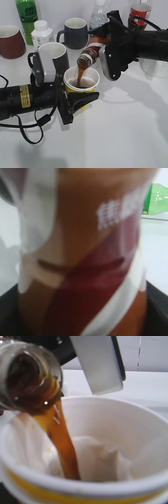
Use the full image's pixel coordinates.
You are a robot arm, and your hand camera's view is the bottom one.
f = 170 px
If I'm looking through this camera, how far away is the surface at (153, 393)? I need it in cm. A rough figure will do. 41 cm from the camera.
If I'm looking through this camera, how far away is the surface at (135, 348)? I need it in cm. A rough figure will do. 55 cm from the camera.
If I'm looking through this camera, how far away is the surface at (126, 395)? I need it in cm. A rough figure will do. 41 cm from the camera.
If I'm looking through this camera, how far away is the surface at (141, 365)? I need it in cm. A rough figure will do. 57 cm from the camera.
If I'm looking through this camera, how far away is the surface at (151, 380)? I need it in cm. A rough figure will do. 48 cm from the camera.
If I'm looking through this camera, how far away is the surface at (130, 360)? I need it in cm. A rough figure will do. 58 cm from the camera.
